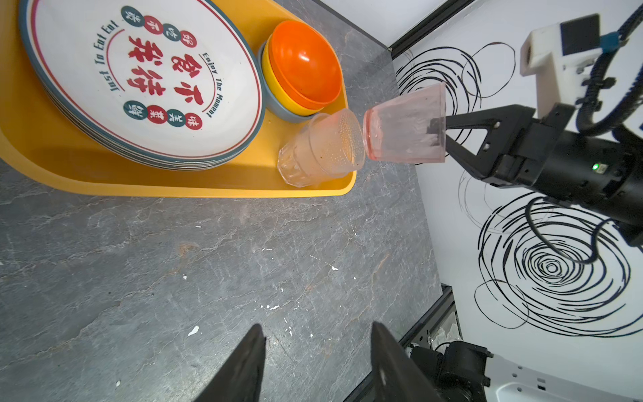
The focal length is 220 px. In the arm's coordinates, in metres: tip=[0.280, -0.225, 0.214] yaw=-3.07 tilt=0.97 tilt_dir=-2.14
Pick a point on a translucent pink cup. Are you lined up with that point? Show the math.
Translucent pink cup: pixel (405, 124)
Where the gripper would land if lowered straight down: (190, 294)
Error right in the picture ≈ 0.136 m
Error up in the picture ≈ 0.159 m
Picture right, in the arm's axes = (cos(yaw), sin(yaw)) = (cos(-3.07), sin(-3.07)) = (-0.997, -0.072)
Picture up, in the arm's axes = (-sin(yaw), cos(yaw)) = (0.072, -0.997)
Move = error right × picture right + error up × picture up = 0.136 × (-0.997, -0.072) + 0.159 × (0.072, -0.997) = (-0.124, -0.168) m
Target = tip + move = (0.280, -0.225) + (-0.124, -0.168) = (0.156, -0.393) m
Length of the move = √((-0.124)² + (-0.168)²) = 0.209 m
Lined up (within 0.02 m)? 0.209 ≥ 0.02, so no
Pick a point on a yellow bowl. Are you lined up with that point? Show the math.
Yellow bowl: pixel (289, 104)
Where the gripper would land if lowered straight down: (190, 294)
Error right in the picture ≈ 0.078 m
Error up in the picture ≈ 0.229 m
Picture right, in the arm's axes = (cos(yaw), sin(yaw)) = (cos(-3.07), sin(-3.07)) = (-0.997, -0.072)
Picture up, in the arm's axes = (-sin(yaw), cos(yaw)) = (0.072, -0.997)
Move = error right × picture right + error up × picture up = 0.078 × (-0.997, -0.072) + 0.229 × (0.072, -0.997) = (-0.061, -0.234) m
Target = tip + move = (0.280, -0.225) + (-0.061, -0.234) = (0.219, -0.459) m
Length of the move = √((-0.061)² + (-0.234)²) = 0.242 m
Lined up (within 0.02 m)? 0.242 ≥ 0.02, so no
